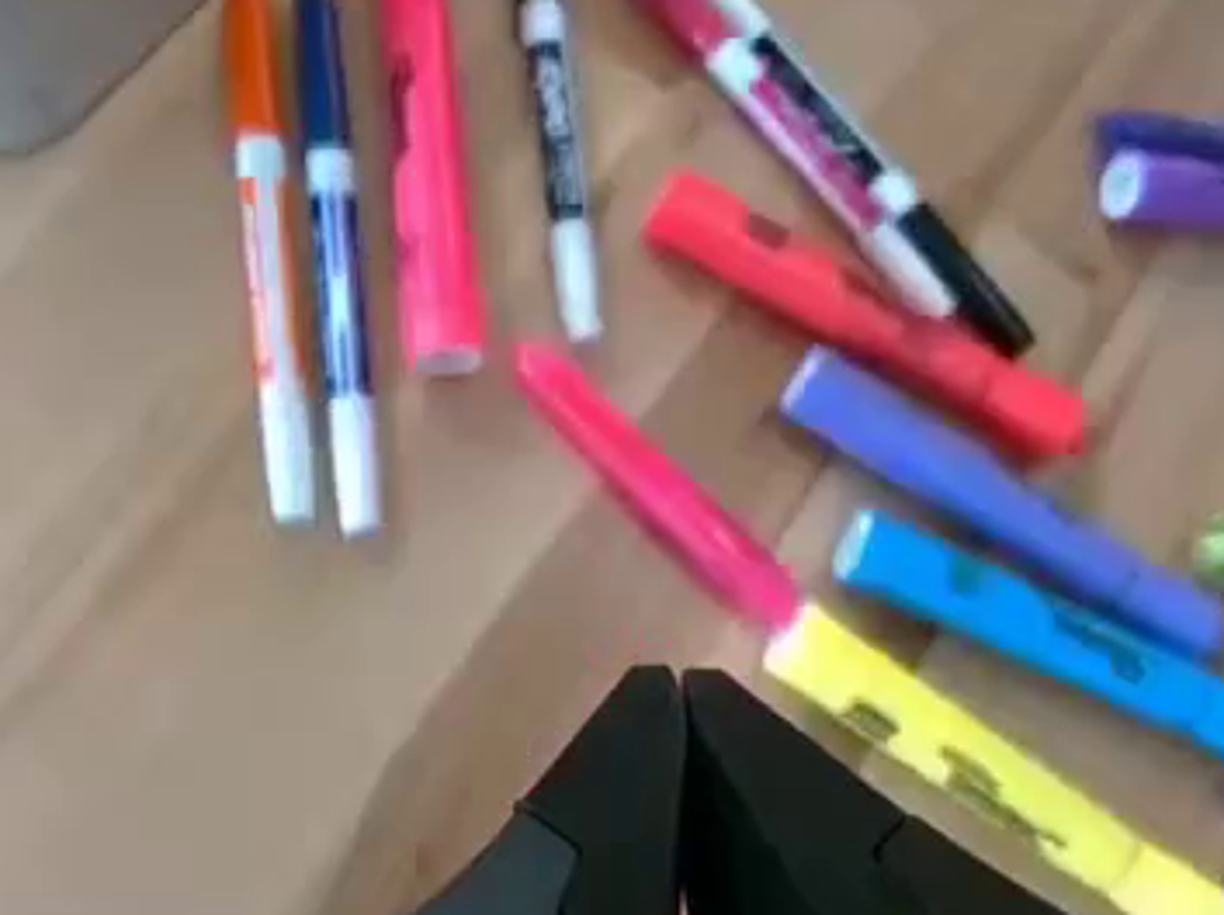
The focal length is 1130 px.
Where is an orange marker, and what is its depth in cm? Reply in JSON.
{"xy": [247, 15], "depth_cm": 26.4}
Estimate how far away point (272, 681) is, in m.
0.24
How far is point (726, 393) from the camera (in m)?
0.27
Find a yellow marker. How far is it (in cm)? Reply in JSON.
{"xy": [840, 674], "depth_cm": 24.8}
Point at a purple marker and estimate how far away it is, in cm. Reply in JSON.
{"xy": [847, 407], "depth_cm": 26.3}
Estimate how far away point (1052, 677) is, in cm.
27.3
